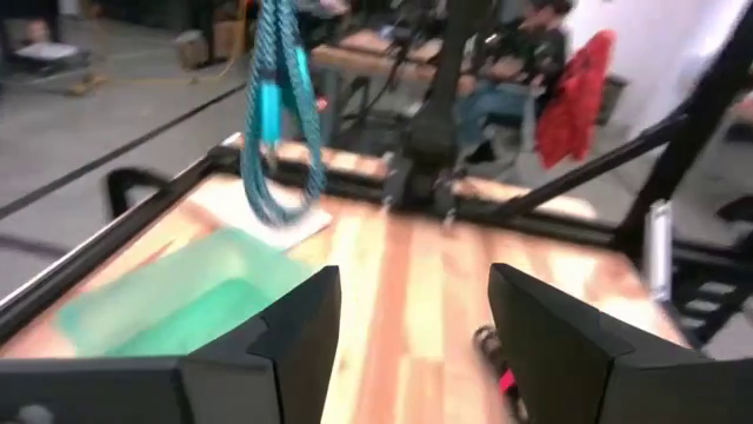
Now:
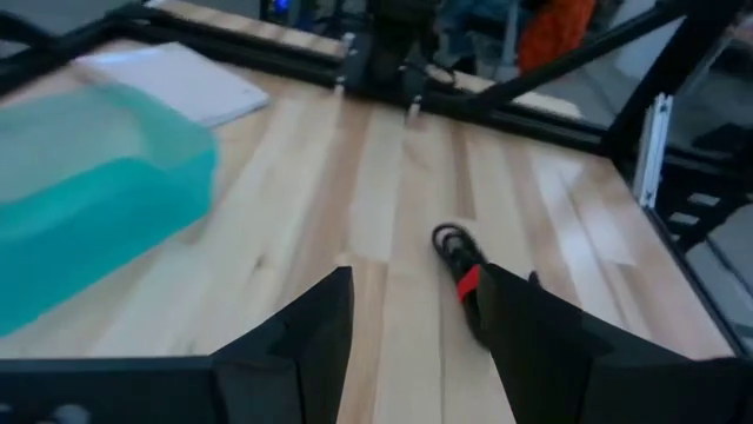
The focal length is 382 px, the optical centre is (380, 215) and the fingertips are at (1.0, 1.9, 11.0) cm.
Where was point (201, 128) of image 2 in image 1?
[283, 251]
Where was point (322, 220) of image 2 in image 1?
[385, 326]
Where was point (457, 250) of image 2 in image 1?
[496, 348]
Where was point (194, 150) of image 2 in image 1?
[279, 270]
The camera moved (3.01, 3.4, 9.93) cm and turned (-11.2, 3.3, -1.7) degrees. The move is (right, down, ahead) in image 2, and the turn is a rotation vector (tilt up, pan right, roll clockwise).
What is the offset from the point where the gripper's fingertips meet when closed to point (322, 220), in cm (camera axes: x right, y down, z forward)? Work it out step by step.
Match in image 1: (385, 326)
Lens distortion: small
Without the rotation = (385, 326) rotated by (11.2, -3.3, 1.7) degrees = (361, 248)
Shift in x = 361 - 322 = 39 px
Pixels from centre = 361 - 380 = -19 px
Depth = (focal length * move right - pixels from centre * move ahead) / shift = (382 * 3.01 - (-19) * 9.93) / 39 = (1149.82 - (-188.67)) / 39 = 1338.49 / 39 = 34.3 cm
Right of the camera = (x - centre x) * depth / focal length = (322 - 380) * 34.3 / 382 = -5.2 cm
Down from the camera = (y - centre y) * depth / focal length = (220 - 215) * 34.3 / 382 = 0.4 cm
From the fingertips = (right, down, depth) - fingertips = (-5.2, 0.4, 34.3) - (1.0, 1.9, 11.0) = (-6.2, -1.5, 23.3) cm
Between the fingers? no
